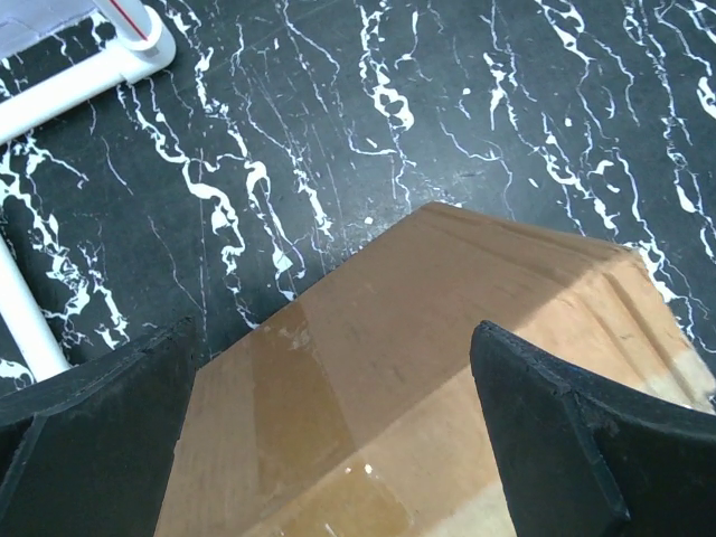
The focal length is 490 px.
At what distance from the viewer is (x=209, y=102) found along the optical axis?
39.6 centimetres

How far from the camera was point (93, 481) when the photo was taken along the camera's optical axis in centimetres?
8.5

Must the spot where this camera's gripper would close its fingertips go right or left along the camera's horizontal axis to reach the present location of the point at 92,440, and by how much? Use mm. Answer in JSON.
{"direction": "left", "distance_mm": 40}

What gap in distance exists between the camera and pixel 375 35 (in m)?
0.404

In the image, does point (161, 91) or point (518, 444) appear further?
point (161, 91)

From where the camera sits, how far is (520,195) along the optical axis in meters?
0.413

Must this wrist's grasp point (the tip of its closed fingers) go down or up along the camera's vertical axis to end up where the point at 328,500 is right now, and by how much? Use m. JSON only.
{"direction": "down", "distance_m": 0.069}

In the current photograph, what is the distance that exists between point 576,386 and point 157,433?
94 mm

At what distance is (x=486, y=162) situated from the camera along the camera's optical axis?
1.346 ft

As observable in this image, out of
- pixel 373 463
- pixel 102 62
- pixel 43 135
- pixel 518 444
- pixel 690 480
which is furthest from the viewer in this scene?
pixel 43 135

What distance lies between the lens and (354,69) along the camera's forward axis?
0.403 m

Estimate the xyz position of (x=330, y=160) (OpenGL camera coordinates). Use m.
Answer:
(-0.023, 0.090, -0.403)

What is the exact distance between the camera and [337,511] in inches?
7.15

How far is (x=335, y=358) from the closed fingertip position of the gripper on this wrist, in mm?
117

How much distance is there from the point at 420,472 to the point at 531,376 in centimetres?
9.9

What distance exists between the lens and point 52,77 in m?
0.388

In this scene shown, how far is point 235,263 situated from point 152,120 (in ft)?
0.449

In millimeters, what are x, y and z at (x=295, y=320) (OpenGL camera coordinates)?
(-46, -38, -351)

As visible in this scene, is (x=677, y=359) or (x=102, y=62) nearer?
(x=677, y=359)

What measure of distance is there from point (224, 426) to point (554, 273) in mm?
191

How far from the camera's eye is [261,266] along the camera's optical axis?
0.400 m

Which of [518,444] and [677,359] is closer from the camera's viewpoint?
[518,444]

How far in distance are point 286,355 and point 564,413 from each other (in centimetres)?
23.6

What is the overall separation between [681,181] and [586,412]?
1.396 ft

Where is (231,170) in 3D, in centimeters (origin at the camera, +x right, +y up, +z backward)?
(-10.6, 8.1, -39.8)

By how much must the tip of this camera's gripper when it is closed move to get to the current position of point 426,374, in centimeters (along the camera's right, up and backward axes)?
(3.6, -2.5, -5.3)

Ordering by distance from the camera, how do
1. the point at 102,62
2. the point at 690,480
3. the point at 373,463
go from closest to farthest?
the point at 690,480 < the point at 373,463 < the point at 102,62
